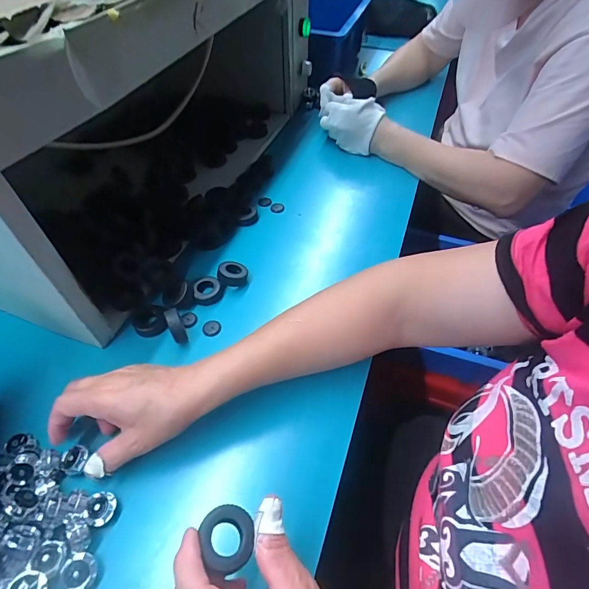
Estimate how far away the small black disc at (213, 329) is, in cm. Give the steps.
Opposite edges: (202, 328), (221, 328)
True span ≈ 2.2 cm
Apparent span = 221 - 202 = 19 px
Focal length ≈ 380 px
Depth = focal length * true span / apparent span = 380 * 2.2 / 19 = 44.0 cm
